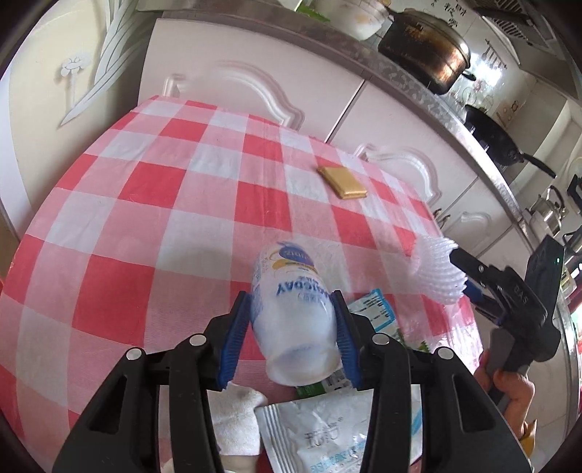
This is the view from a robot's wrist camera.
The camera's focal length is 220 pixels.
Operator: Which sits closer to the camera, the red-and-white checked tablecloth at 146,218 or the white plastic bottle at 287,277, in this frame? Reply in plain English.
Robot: The white plastic bottle is closer.
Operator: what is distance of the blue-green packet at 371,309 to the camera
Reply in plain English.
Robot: That's 6.9 inches.
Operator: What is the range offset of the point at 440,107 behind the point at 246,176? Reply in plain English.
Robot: Depth difference is 2.7 inches.
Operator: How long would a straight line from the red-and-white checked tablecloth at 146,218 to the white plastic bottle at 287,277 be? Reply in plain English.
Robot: Around 5.2 inches, point to point.
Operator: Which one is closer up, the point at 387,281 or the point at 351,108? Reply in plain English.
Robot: It looks like the point at 387,281 is nearer.
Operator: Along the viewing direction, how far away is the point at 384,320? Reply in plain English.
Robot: Roughly 6.7 inches.
